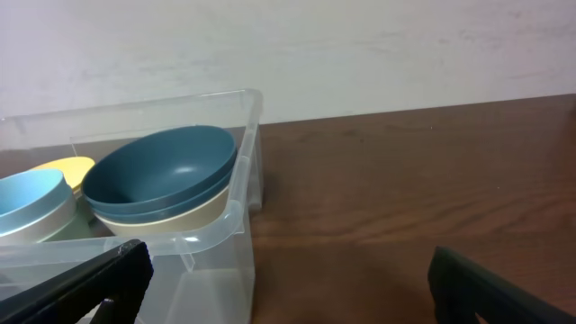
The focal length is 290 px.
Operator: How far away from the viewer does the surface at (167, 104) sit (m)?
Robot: 0.373
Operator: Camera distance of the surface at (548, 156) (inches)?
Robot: 15.8
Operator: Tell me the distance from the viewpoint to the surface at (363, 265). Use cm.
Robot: 28.7
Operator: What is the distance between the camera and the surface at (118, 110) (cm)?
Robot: 37.7
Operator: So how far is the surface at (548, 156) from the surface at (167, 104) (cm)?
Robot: 52.0
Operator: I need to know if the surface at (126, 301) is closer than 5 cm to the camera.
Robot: No.
